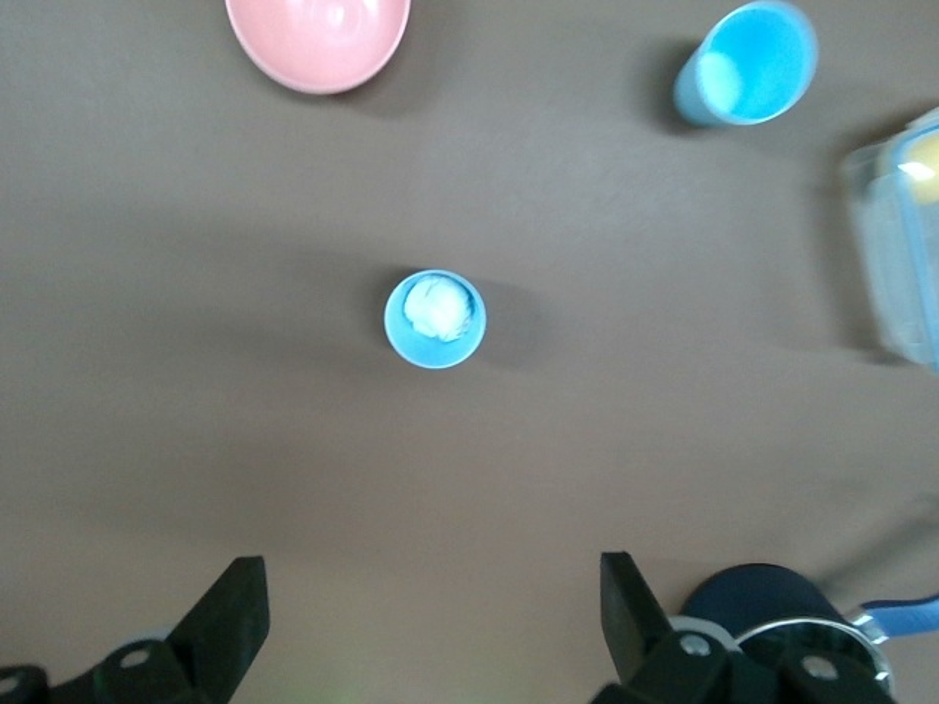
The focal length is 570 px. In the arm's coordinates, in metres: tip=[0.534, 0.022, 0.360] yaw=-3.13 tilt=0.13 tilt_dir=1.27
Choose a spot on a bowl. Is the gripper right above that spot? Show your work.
Bowl: at (320, 47)
Going straight down, the gripper lands at: (470, 337)
Offset right in the image ≈ -0.117 m
Offset up in the image ≈ 0.228 m
Image right, in the arm's axes = (cos(yaw), sin(yaw)) = (cos(-3.13), sin(-3.13)) = (-1.000, -0.012)
Image up, in the arm's axes = (-sin(yaw), cos(yaw)) = (0.012, -1.000)
Move = offset right * image right + offset up * image up = -0.117 * (-1.000, -0.012) + 0.228 * (0.012, -1.000) = (0.120, -0.227) m
Target = tip + move = (0.534, 0.022) + (0.120, -0.227) = (0.654, -0.205) m
Length of the move = sqrt(0.120^2 + (-0.227)^2) = 0.257 m
Lined up (within 0.02 m)? 0.257 >= 0.02, so no
